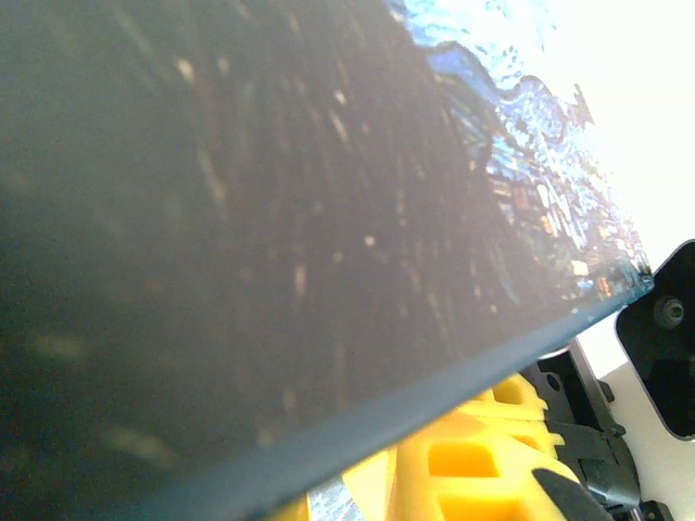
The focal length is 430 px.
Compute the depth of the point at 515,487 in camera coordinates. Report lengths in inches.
Roughly 2.3 in
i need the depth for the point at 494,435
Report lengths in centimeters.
Roughly 7.3 cm
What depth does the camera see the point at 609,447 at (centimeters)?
Roughly 13.0 cm
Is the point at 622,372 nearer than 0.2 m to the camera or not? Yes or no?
Yes
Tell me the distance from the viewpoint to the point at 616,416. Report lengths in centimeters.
Roughly 14.1 cm
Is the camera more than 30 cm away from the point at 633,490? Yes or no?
No
